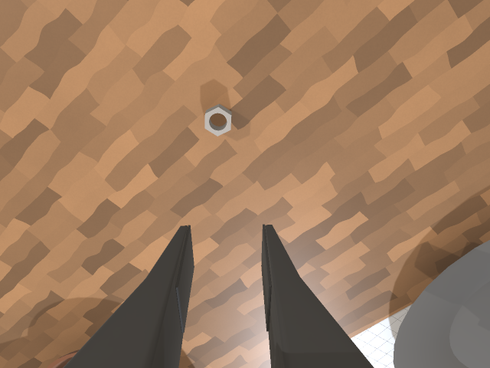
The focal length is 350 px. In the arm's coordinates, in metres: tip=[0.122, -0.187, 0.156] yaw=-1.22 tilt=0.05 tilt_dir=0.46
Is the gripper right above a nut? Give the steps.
Nut: at (213, 127)
Spot straight below the gripper: (232, 150)
Error right in the picture ≈ -0.009 m
Error up in the picture ≈ 0.014 m
Picture right, in the arm's axes = (cos(yaw), sin(yaw)) = (cos(-1.22), sin(-1.22)) = (0.344, -0.939)
Picture up, in the arm's axes = (-sin(yaw), cos(yaw)) = (0.939, 0.344)
Move = error right × picture right + error up × picture up = -0.009 × (0.344, -0.939) + 0.014 × (0.939, 0.344) = (0.010, 0.013) m
Goal = tip + move = (0.122, -0.187) + (0.010, 0.013) = (0.132, -0.174) m
Distance to move = √(0.010² + 0.013²) = 0.016 m
Lined up (within 0.02 m)? 0.016 < 0.02, so yes
